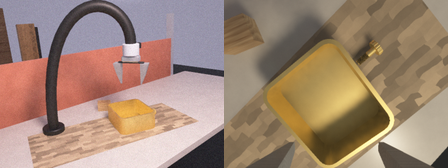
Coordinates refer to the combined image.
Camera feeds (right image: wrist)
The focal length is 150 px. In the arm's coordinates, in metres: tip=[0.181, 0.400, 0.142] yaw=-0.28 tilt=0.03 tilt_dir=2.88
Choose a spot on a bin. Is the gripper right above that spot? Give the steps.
Bin: at (328, 104)
Where the gripper would land: (335, 100)
Offset right in the image ≈ -0.013 m
Offset up in the image ≈ -0.008 m
Image right, in the arm's axes = (cos(yaw), sin(yaw)) = (cos(-0.28), sin(-0.28)) = (0.961, -0.276)
Image up, in the arm's axes = (-sin(yaw), cos(yaw)) = (0.276, 0.961)
Move = offset right × image right + offset up × image up = -0.013 × (0.961, -0.276) + (-0.008) × (0.276, 0.961) = (-0.015, -0.004) m
Goal = tip + move = (0.181, 0.400) + (-0.015, -0.004) = (0.166, 0.396) m
Length of the move = √((-0.015)² + (-0.004)²) = 0.016 m
Lined up (within 0.02 m)? 0.016 < 0.02, so yes
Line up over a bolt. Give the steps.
Bolt: at (369, 53)
Where the gripper would land: (335, 100)
Offset right in the image ≈ 0.061 m
Offset up in the image ≈ 0.092 m
Image right, in the arm's axes = (cos(yaw), sin(yaw)) = (cos(-0.28), sin(-0.28)) = (0.961, -0.276)
Image up, in the arm's axes = (-sin(yaw), cos(yaw)) = (0.276, 0.961)
Move = offset right × image right + offset up × image up = 0.061 × (0.961, -0.276) + 0.092 × (0.276, 0.961) = (0.084, 0.072) m
Goal = tip + move = (0.181, 0.400) + (0.084, 0.072) = (0.265, 0.472) m
Length of the move = √(0.084² + 0.072²) = 0.111 m
Lined up already (within 0.02 m)? 0.111 ≥ 0.02, so no
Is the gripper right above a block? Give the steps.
Block: at (236, 34)
Where the gripper would land: (335, 100)
Offset right in the image ≈ -0.165 m
Offset up in the image ≈ 0.123 m
Image right, in the arm's axes = (cos(yaw), sin(yaw)) = (cos(-0.28), sin(-0.28)) = (0.961, -0.276)
Image up, in the arm's axes = (-sin(yaw), cos(yaw)) = (0.276, 0.961)
Move = offset right × image right + offset up × image up = -0.165 × (0.961, -0.276) + 0.123 × (0.276, 0.961) = (-0.125, 0.164) m
Goal = tip + move = (0.181, 0.400) + (-0.125, 0.164) = (0.056, 0.564) m
Length of the move = √((-0.125)² + 0.164²) = 0.206 m
Lined up (within 0.02 m)? 0.206 ≥ 0.02, so no
